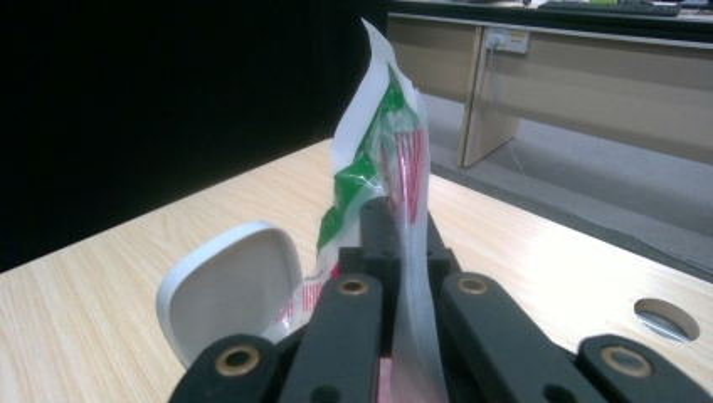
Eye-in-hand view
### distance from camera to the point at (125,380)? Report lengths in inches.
11.9 in

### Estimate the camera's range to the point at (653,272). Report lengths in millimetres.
391 mm

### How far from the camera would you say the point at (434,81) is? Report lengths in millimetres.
1800 mm

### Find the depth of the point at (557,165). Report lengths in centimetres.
196.1 cm

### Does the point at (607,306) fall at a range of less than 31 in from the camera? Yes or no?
Yes

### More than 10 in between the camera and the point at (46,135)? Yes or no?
Yes

